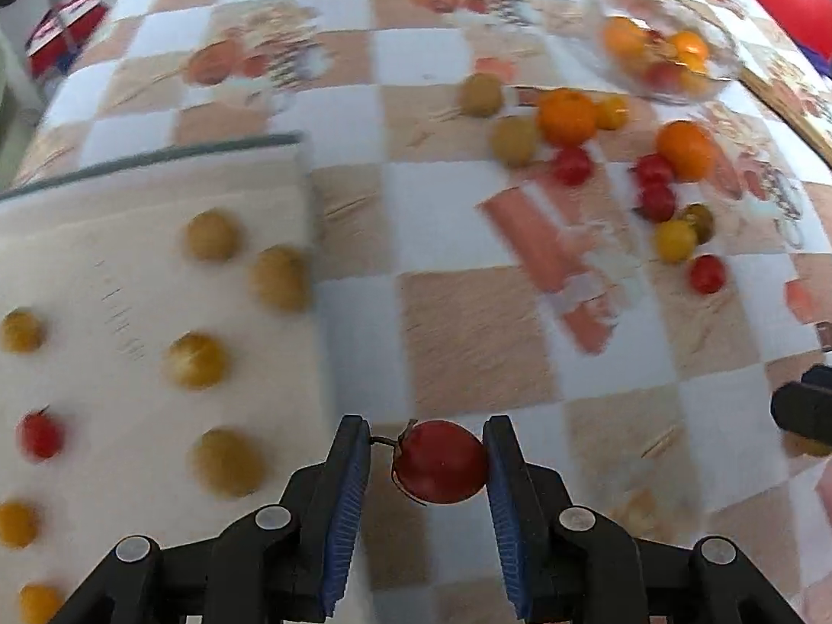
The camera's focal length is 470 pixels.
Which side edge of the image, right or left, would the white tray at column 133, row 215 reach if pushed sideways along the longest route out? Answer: Right
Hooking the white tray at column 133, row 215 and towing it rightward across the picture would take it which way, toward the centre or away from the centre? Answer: Toward the centre
